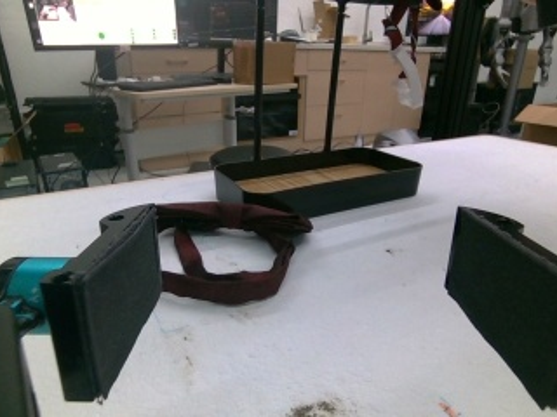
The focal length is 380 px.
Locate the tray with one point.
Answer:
(319, 183)

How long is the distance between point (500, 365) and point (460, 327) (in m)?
0.027

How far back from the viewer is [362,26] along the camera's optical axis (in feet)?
10.121

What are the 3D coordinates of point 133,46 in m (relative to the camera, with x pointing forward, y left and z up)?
(1.578, 0.618, 0.691)

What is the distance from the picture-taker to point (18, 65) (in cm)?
246.6

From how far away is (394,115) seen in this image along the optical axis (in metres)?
3.057

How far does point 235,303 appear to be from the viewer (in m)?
0.215

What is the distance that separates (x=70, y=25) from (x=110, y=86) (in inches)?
9.86

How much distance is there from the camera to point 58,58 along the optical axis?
2553mm

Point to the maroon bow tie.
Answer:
(234, 256)

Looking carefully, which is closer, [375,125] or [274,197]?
[274,197]

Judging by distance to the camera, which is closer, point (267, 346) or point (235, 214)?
point (267, 346)

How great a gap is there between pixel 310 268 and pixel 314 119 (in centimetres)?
264.8

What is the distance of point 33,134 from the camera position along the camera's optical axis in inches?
94.14

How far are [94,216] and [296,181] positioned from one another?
0.652 ft

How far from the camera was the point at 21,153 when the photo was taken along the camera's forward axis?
92.26 inches

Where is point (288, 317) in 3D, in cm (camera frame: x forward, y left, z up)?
(20.9, -0.5, -6.0)

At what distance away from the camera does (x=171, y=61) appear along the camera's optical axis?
2.379 m

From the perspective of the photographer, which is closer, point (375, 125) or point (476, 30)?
point (476, 30)
